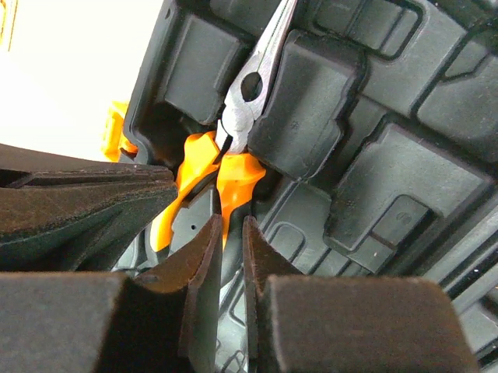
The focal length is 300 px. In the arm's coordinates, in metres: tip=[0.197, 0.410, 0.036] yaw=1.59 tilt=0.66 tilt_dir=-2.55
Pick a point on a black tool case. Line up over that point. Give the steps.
Black tool case: at (390, 171)
Where the gripper would land: (233, 224)
Offset right in the image ≈ 0.066 m
Offset up in the image ≈ 0.036 m
Image right, in the arm's axes = (cos(yaw), sin(yaw)) = (cos(1.59), sin(1.59)) = (-0.019, 1.000)
Image up, in the arm's axes = (-sin(yaw), cos(yaw)) = (-1.000, -0.019)
Move = offset right × image right + offset up × image up = 0.066 × (-0.019, 1.000) + 0.036 × (-1.000, -0.019) = (-0.037, 0.065) m
Goal = tip + move = (0.197, 0.410) + (-0.037, 0.065) = (0.160, 0.475) m
Length of the move = √((-0.037)² + 0.065²) = 0.075 m
Lined up before moving (within 0.02 m)? 0.075 ≥ 0.02, so no
